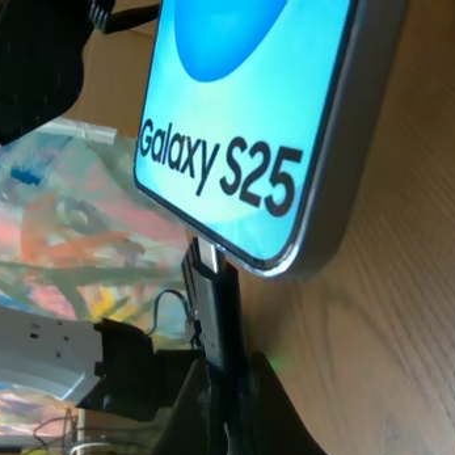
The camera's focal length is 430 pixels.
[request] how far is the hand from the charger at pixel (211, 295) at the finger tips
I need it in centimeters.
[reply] 2.6 cm
